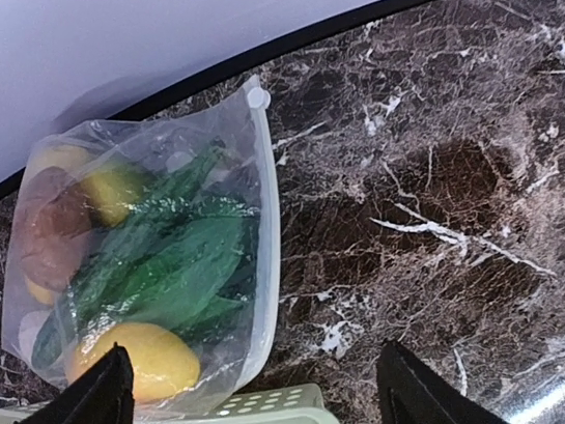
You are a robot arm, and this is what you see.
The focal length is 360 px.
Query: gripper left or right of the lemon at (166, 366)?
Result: right
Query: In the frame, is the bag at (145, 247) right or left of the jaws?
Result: left
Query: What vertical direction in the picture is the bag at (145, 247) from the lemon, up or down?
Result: up
